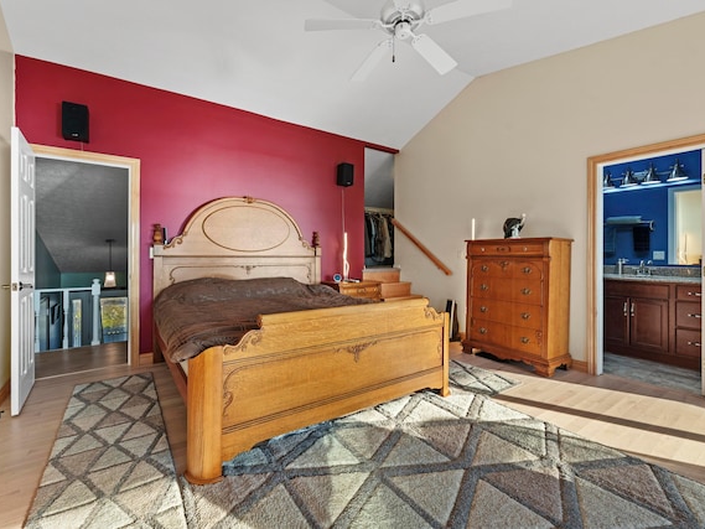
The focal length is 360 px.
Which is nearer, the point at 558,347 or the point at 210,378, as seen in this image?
the point at 210,378

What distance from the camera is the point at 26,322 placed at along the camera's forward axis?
2.61 meters

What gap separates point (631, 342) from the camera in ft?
13.0

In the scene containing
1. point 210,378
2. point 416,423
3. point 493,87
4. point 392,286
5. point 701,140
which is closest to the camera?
point 210,378

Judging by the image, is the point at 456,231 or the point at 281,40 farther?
the point at 456,231

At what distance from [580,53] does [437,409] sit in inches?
138

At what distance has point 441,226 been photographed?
4.79m

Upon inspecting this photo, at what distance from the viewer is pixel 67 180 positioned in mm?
4295

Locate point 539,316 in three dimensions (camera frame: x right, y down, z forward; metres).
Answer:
(1.70, 0.48, 3.36)

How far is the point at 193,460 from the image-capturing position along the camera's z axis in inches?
64.9

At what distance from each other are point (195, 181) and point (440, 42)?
2.87 metres

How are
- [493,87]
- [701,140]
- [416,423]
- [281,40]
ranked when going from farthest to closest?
[493,87]
[281,40]
[701,140]
[416,423]

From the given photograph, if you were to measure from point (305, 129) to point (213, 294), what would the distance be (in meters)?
2.47

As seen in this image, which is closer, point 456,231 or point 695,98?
point 695,98

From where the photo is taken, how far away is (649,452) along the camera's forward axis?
2.02m

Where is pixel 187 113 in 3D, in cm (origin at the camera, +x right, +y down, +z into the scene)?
(-173, -158, 375)

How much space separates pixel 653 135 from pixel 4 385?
5.48 meters

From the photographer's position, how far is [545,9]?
302cm

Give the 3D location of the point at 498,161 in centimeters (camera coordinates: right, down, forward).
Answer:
(164, -116, 413)

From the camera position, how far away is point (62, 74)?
315 centimetres

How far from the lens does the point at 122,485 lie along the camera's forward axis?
1.62 metres

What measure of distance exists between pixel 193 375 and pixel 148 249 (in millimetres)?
2404

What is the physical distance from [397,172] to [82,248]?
16.3ft
